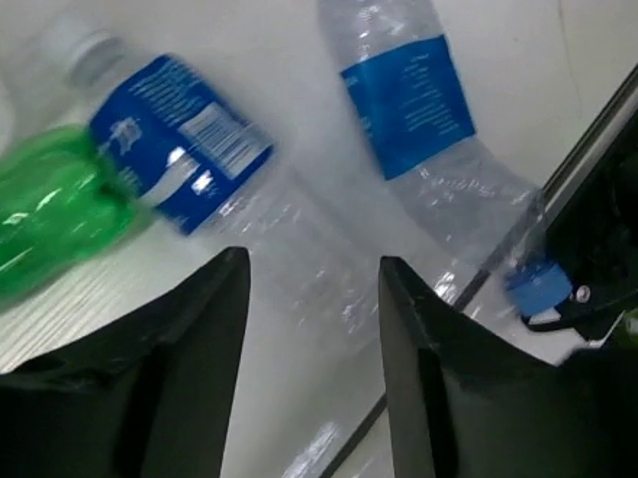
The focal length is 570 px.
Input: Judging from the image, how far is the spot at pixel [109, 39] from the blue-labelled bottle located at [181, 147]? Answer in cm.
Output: ~6.7 cm
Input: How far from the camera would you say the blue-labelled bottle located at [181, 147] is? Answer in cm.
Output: ~24.9 cm
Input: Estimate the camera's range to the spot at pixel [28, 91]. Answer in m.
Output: ~0.294 m
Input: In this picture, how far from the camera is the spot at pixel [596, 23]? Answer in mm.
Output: ~379 mm
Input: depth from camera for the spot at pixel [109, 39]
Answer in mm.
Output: ~263 mm
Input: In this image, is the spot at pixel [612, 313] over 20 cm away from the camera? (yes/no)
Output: yes
